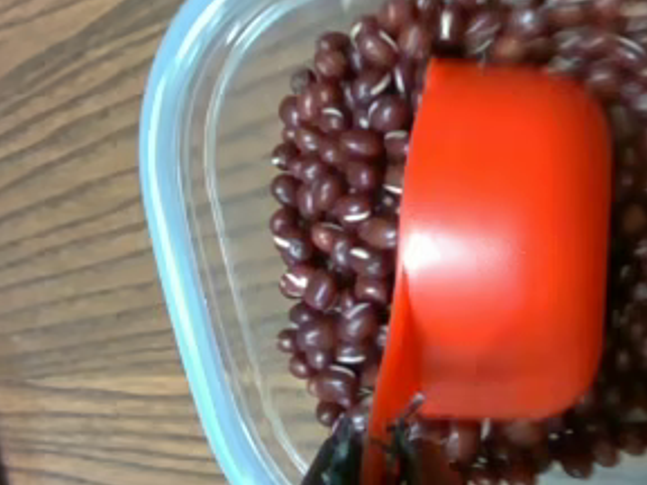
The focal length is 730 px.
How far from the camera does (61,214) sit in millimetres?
256

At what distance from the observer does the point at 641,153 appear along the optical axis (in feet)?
0.40

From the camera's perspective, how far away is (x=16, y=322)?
0.917 feet

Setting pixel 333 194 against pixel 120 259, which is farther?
pixel 120 259

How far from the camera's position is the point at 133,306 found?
0.25 m

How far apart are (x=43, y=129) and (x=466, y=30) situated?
6.78 inches

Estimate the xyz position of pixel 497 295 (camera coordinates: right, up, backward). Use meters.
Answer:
(0.026, -0.008, -0.108)

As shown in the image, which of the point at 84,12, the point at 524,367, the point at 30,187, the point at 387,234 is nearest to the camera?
the point at 524,367

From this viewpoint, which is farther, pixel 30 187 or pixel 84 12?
pixel 30 187

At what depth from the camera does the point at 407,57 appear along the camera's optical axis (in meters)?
0.13

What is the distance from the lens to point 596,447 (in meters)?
0.13

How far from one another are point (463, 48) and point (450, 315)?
0.162 feet

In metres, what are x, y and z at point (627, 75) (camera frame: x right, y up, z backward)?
(0.052, 0.029, -0.119)

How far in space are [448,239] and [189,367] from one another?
0.184 feet

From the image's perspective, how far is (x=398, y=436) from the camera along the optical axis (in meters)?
0.09

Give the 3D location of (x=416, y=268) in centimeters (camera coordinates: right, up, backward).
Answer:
(1.4, -0.4, -11.0)

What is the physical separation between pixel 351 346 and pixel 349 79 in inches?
2.00

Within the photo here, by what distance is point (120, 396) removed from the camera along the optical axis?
260 mm

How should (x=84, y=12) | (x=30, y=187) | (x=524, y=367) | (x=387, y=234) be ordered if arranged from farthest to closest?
(x=30, y=187), (x=84, y=12), (x=387, y=234), (x=524, y=367)

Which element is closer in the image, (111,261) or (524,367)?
(524,367)

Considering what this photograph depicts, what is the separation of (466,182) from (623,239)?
0.04 metres

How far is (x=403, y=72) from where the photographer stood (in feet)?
0.44
